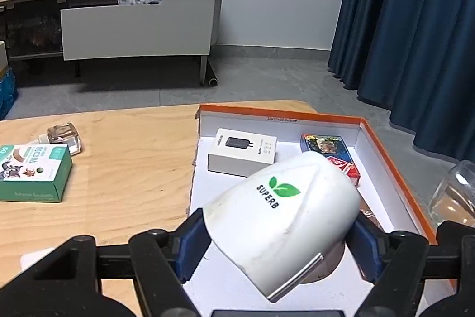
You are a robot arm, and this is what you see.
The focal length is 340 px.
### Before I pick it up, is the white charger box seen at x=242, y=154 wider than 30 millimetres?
Yes

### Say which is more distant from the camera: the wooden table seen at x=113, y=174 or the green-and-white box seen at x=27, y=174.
That would be the wooden table.

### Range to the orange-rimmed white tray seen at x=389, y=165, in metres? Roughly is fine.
About 0.39 metres.

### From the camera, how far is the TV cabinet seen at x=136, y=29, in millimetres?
I'd say 1154 millimetres.

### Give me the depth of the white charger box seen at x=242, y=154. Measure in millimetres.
Approximately 386 millimetres.

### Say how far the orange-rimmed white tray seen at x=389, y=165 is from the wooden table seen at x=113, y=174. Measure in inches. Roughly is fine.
roughly 13 inches

